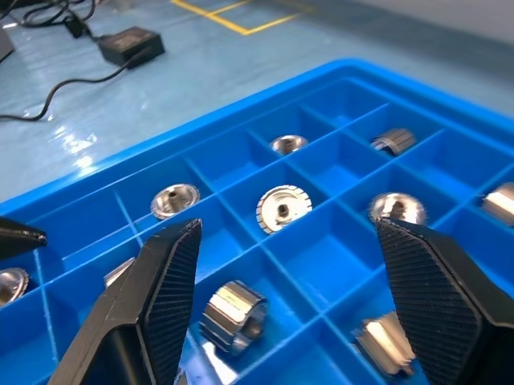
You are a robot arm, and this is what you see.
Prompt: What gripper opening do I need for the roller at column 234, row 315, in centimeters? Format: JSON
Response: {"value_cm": 3.5}

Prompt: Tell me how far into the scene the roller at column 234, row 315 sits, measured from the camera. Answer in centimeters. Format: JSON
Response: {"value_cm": 15.8}

